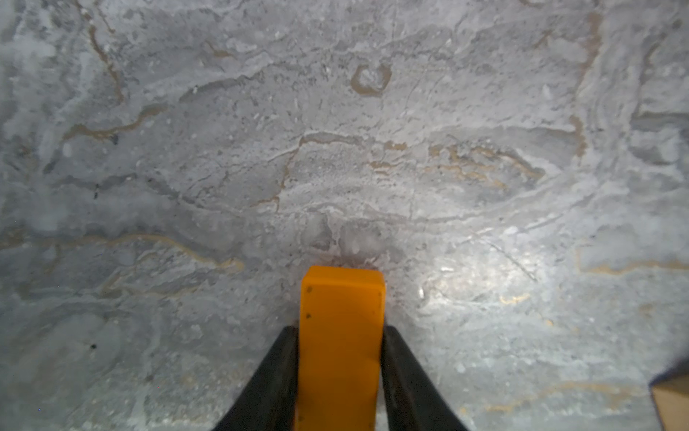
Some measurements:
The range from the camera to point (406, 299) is 99 millimeters.
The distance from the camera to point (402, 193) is 93 millimeters.
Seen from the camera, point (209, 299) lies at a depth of 103 millimeters.
